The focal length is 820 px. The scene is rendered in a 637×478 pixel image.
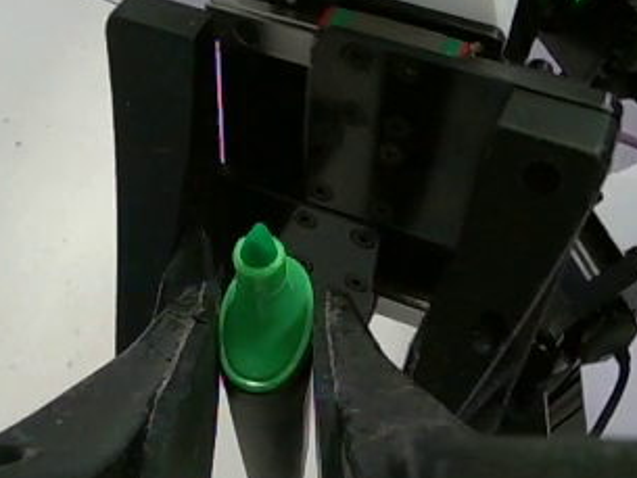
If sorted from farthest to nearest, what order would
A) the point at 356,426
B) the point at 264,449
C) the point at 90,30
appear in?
the point at 90,30 → the point at 264,449 → the point at 356,426

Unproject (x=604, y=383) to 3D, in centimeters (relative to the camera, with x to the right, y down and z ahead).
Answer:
(21.6, 10.9, 62.7)

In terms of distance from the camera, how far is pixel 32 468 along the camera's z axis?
0.070m

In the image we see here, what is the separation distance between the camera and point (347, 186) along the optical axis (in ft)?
0.613

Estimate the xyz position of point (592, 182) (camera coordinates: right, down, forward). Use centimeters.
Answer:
(4.8, -1.0, 14.6)

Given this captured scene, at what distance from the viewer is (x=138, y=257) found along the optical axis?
181 mm

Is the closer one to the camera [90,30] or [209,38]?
[209,38]

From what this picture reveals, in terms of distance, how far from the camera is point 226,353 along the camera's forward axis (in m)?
0.135

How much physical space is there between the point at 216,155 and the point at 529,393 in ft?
1.363

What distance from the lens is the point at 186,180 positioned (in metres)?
0.174

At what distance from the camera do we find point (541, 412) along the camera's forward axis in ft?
1.838

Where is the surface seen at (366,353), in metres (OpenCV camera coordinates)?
(0.006, 0.015, 0.110)

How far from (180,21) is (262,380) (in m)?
0.073

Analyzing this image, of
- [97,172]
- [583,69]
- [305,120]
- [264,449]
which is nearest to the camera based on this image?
[264,449]

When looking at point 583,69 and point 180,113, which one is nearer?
point 180,113

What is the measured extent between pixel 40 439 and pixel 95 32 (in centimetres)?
59.8

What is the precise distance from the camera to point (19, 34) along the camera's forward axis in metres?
0.594

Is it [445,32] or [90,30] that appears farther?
[90,30]

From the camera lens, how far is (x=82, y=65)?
600mm

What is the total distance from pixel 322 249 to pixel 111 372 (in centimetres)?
10.8

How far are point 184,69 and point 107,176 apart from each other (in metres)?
0.398

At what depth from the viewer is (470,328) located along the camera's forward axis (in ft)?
0.544

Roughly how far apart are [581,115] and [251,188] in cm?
8.4
